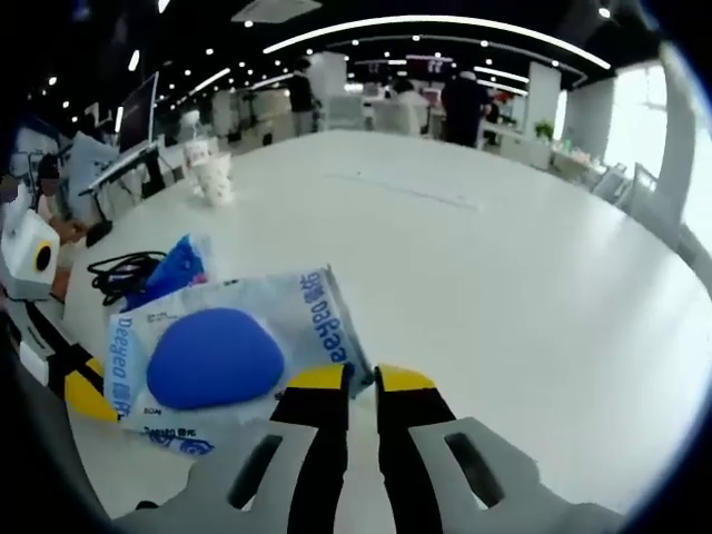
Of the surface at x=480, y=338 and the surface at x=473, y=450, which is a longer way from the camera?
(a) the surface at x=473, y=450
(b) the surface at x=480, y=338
b
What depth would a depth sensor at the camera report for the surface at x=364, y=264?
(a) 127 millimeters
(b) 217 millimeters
b
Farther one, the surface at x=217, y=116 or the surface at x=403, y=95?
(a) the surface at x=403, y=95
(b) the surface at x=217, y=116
b
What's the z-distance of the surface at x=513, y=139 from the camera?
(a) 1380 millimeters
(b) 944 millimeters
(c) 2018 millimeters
c
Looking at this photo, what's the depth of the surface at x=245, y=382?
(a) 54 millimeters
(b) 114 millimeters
b
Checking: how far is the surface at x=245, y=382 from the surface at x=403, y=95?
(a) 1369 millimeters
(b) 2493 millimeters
b
